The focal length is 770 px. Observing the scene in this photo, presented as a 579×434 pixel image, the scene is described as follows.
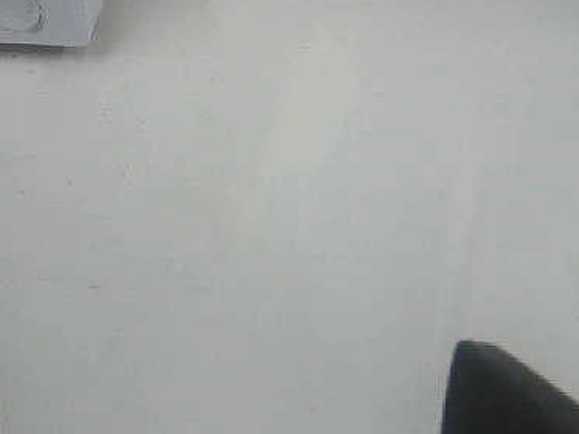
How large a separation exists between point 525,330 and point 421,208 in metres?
0.091

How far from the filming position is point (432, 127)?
1.668 ft

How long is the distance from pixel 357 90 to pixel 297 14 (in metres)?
0.089

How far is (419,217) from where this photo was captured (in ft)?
1.506

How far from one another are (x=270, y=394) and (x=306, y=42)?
27.3 cm

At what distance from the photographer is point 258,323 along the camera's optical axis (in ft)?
1.327

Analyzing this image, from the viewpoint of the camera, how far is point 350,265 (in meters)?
0.433

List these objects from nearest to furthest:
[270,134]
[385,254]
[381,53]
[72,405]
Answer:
[72,405], [385,254], [270,134], [381,53]

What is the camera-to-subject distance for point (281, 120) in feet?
1.639

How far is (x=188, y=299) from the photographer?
1.341ft

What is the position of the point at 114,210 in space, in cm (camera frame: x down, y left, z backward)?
(-0.4, 10.2, -44.2)

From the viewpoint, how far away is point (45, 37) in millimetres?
495

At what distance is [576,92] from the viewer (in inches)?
21.39

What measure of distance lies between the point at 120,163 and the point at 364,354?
18.5cm

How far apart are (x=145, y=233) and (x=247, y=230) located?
5.8 cm

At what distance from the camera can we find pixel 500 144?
0.504 meters

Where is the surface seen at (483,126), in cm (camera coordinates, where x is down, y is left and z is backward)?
(-5.9, -12.5, -51.4)

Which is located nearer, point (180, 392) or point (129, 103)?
point (180, 392)

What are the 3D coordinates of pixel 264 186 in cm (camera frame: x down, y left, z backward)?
(-1.8, 1.5, -46.3)

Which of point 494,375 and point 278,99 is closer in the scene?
point 494,375

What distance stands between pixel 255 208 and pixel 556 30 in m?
0.284

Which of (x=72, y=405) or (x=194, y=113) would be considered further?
(x=194, y=113)

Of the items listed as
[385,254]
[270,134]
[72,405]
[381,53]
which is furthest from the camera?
[381,53]
